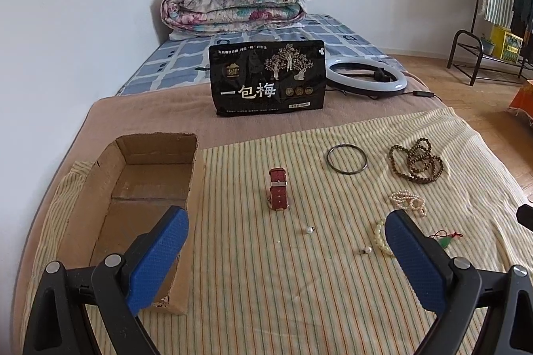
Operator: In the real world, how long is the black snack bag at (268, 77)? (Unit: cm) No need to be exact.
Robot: about 23cm
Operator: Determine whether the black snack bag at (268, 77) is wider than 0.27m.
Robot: no
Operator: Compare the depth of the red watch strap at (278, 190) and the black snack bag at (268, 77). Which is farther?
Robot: the black snack bag
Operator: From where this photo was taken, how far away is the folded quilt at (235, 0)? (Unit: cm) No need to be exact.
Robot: about 101cm
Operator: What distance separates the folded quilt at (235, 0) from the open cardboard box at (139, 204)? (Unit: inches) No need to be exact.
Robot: about 41in
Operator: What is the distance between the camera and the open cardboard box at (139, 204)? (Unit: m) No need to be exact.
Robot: about 0.31m
